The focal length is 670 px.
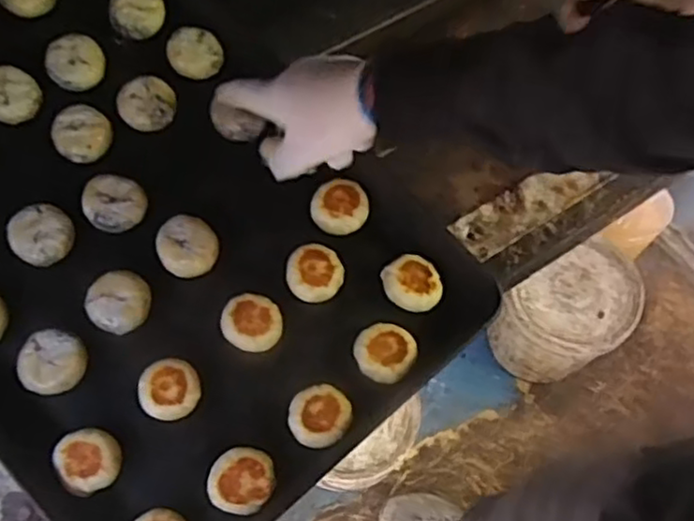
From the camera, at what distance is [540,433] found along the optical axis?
1335 mm

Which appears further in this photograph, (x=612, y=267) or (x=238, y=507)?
(x=612, y=267)

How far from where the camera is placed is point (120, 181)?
606 millimetres

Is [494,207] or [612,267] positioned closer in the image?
[494,207]

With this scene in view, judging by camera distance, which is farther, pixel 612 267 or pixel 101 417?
pixel 612 267

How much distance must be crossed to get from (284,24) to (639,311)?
873mm

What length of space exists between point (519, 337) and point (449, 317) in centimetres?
72.6

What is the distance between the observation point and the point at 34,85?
2.107ft

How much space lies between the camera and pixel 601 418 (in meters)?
1.355

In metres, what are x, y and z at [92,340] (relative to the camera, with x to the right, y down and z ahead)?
(-0.214, 0.068, 0.553)

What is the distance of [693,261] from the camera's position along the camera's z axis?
1602mm

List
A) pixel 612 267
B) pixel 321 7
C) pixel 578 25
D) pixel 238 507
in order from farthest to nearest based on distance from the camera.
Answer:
1. pixel 612 267
2. pixel 321 7
3. pixel 238 507
4. pixel 578 25

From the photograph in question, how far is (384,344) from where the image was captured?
0.565 meters

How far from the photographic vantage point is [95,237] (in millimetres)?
596

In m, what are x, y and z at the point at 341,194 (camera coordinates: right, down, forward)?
(-0.005, -0.057, 0.618)

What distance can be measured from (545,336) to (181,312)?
79.7 cm

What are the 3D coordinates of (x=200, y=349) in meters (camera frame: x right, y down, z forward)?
(-0.128, 0.079, 0.579)

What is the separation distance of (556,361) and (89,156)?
37.79 inches

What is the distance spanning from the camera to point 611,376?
1.381 meters

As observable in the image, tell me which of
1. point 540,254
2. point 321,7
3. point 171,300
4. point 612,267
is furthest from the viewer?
point 612,267

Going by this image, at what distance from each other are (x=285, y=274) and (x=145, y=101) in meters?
0.209

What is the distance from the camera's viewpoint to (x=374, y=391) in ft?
1.834

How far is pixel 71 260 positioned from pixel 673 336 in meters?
1.283
